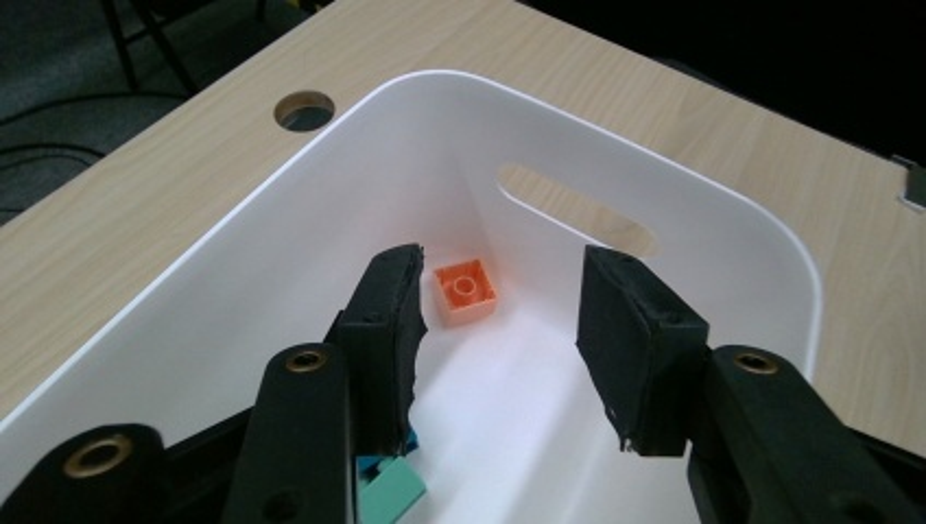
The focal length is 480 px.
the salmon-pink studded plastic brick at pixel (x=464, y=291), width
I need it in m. 0.033
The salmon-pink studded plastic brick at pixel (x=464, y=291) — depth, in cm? 29.1
